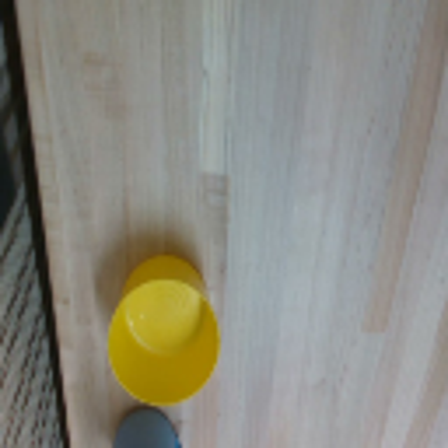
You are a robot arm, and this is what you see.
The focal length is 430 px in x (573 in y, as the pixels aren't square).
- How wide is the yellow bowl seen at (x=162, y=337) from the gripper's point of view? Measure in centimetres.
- 11.2 centimetres.
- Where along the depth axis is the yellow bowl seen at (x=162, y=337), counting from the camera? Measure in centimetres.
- 48.2 centimetres.
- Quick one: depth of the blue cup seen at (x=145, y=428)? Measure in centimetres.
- 51.6 centimetres.
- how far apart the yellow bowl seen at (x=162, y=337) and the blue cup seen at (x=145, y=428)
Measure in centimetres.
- 9.7 centimetres.
